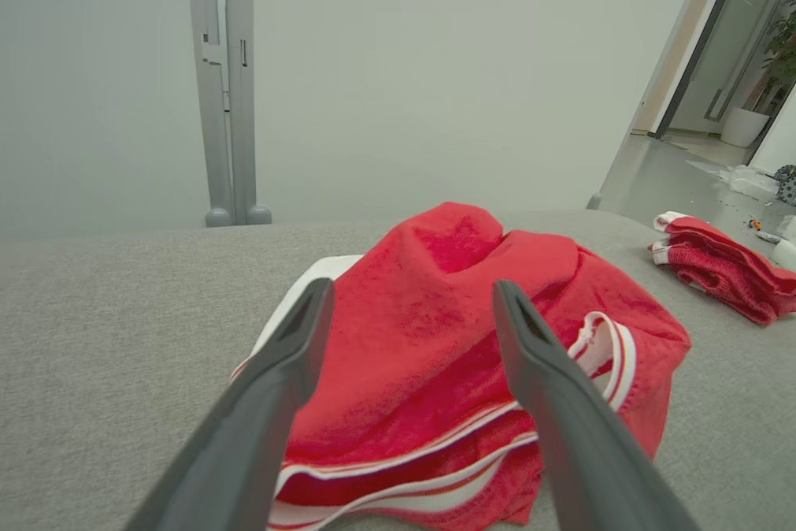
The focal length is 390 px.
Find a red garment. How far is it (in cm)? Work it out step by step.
Position in the image: (759, 288)
Edge pixels: (714, 297), (742, 246)
Span in pixels = √((742 - 714)² + (297 - 246)²) = 58 px
Real span ≈ 5.7 cm
Depth = focal length · real span / span in pixels = 390 · 5.7 / 58 = 38.3 cm
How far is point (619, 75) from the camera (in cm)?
89.4
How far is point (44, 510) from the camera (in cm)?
14.7
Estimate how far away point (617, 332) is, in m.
0.172
